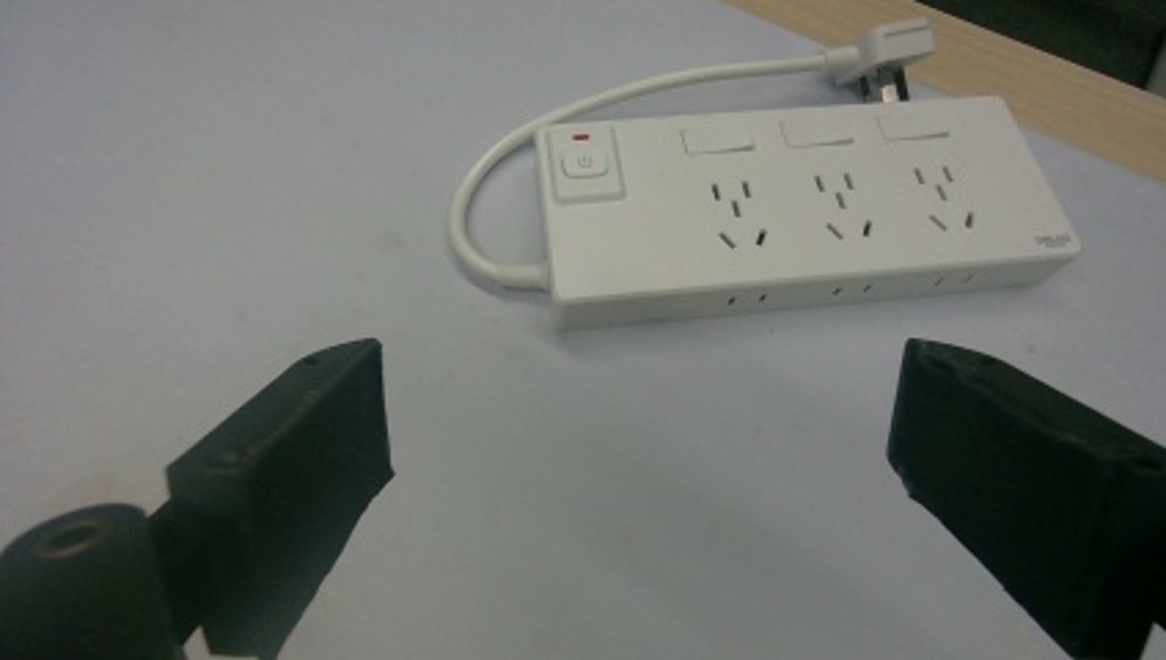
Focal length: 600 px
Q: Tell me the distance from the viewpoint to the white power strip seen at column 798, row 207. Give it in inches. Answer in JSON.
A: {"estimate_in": 9.4}
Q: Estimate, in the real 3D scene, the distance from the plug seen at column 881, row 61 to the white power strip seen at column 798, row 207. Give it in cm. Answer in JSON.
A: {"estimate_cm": 9.1}
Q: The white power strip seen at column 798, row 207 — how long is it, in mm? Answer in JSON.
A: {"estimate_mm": 246}
